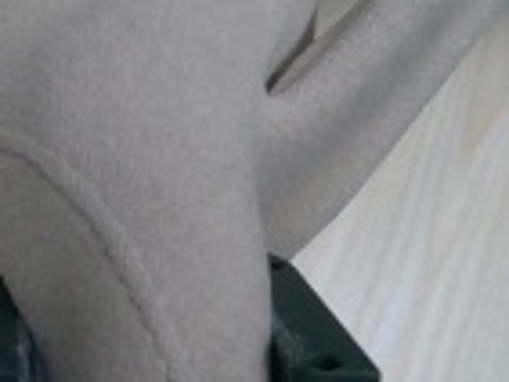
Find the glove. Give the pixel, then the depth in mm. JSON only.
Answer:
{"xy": [103, 98], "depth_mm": 90}

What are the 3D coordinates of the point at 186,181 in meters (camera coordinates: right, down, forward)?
(-0.008, -0.001, 0.090)

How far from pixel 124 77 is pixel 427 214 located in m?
0.180

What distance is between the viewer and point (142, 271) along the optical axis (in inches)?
3.31

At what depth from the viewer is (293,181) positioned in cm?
12.6

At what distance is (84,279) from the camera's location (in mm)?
84

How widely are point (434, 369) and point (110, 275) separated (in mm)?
170

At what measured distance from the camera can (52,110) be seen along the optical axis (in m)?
0.088

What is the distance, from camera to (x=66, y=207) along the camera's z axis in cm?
8.5

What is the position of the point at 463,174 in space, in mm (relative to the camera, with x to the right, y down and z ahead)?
(63, -4, 271)

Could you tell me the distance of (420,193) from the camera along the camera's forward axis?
0.856 feet

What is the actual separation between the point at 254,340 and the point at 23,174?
32 mm

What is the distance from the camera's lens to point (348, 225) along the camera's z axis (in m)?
0.245

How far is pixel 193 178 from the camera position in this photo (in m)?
0.091
